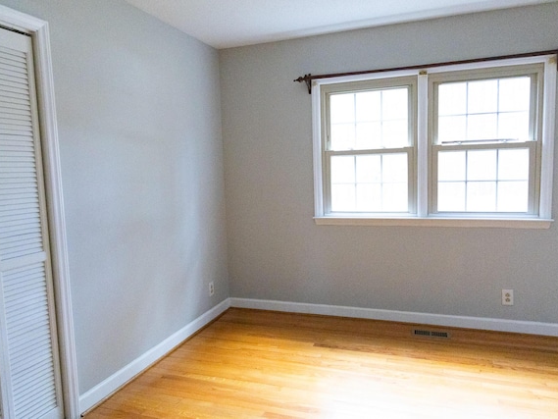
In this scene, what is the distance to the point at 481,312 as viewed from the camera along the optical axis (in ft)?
10.4

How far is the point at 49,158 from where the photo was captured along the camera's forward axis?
6.54ft

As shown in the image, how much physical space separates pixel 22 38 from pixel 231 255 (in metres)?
2.47

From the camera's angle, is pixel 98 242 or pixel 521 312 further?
pixel 521 312

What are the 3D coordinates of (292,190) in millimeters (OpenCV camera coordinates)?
(125, -171, 3570)

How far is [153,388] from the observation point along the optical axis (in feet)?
8.02

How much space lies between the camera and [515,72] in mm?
2937

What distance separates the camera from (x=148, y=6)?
8.55 ft

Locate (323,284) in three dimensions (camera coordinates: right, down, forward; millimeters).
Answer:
(402, 682, 3569)

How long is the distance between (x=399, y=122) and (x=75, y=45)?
243 cm

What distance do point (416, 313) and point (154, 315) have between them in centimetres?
213

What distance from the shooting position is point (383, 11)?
291 cm

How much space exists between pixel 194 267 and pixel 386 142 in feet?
6.40

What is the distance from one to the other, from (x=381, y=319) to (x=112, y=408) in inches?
87.1

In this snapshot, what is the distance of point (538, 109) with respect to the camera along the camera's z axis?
9.55 ft

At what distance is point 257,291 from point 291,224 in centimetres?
77

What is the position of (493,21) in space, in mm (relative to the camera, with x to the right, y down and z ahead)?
(1592, -1396, 2912)

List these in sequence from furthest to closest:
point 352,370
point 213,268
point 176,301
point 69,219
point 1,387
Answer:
point 213,268 > point 176,301 > point 352,370 > point 69,219 > point 1,387

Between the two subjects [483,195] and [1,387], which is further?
[483,195]

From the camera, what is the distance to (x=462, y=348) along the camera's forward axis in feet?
9.33

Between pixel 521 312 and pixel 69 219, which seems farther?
pixel 521 312

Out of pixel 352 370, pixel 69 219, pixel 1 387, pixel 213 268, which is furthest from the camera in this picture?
pixel 213 268

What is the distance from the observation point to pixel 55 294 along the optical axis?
81.2 inches
